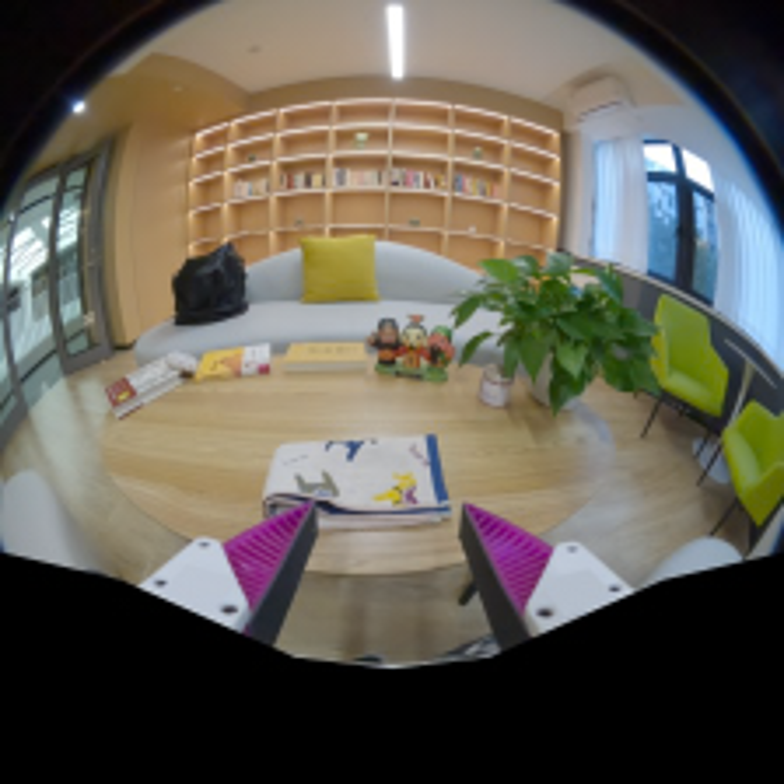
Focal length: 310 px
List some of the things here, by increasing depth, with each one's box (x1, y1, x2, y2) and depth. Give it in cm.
1. folded white cloth: [262, 434, 452, 528], 40.2 cm
2. green potted plant: [452, 252, 658, 413], 44.3 cm
3. small white jar: [480, 364, 514, 406], 62.0 cm
4. colorful cartoon figurine: [424, 326, 455, 382], 68.9 cm
5. colorful cartoon figurine: [368, 318, 402, 374], 70.8 cm
6. colorful cartoon figurine: [396, 315, 430, 378], 72.7 cm
7. yellow white book: [284, 343, 368, 371], 74.2 cm
8. black backpack: [172, 242, 248, 326], 108.4 cm
9. yellow pillow: [301, 234, 378, 304], 147.7 cm
10. light gray sofa: [133, 242, 497, 364], 162.2 cm
11. wooden bookshelf: [189, 98, 560, 270], 244.2 cm

